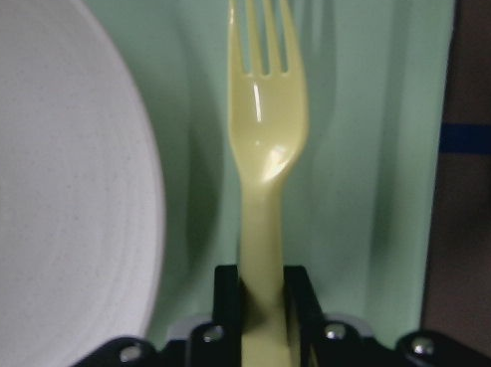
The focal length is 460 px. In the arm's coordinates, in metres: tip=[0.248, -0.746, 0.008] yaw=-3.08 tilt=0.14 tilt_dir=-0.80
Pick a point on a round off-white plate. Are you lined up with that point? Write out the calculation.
Round off-white plate: pixel (41, 180)
Spot straight below the gripper: (260, 296)
Error right in the picture ≈ -0.078 m
Error up in the picture ≈ 0.041 m
Picture right, in the arm's axes = (cos(yaw), sin(yaw)) = (cos(-3.08), sin(-3.08)) = (-0.998, -0.062)
Picture up, in the arm's axes = (-sin(yaw), cos(yaw)) = (0.062, -0.998)
Move = error right · picture right + error up · picture up = -0.078 · (-0.998, -0.062) + 0.041 · (0.062, -0.998) = (0.080, -0.036) m
Goal = tip + move = (0.248, -0.746) + (0.080, -0.036) = (0.328, -0.782) m
Distance to move = √(0.080² + (-0.036)²) = 0.088 m
Lined up (within 0.02 m)? 0.088 ≥ 0.02, so no
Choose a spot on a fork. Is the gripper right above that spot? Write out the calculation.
Fork: pixel (267, 98)
Spot straight below the gripper: (260, 296)
Error right in the picture ≈ 0.003 m
Error up in the picture ≈ 0.068 m
Picture right, in the arm's axes = (cos(yaw), sin(yaw)) = (cos(-3.08), sin(-3.08)) = (-0.998, -0.062)
Picture up, in the arm's axes = (-sin(yaw), cos(yaw)) = (0.062, -0.998)
Move = error right · picture right + error up · picture up = 0.003 · (-0.998, -0.062) + 0.068 · (0.062, -0.998) = (0.001, -0.068) m
Goal = tip + move = (0.248, -0.746) + (0.001, -0.068) = (0.249, -0.814) m
Distance to move = √(0.001² + (-0.068)²) = 0.068 m
Lined up (within 0.02 m)? 0.068 ≥ 0.02, so no
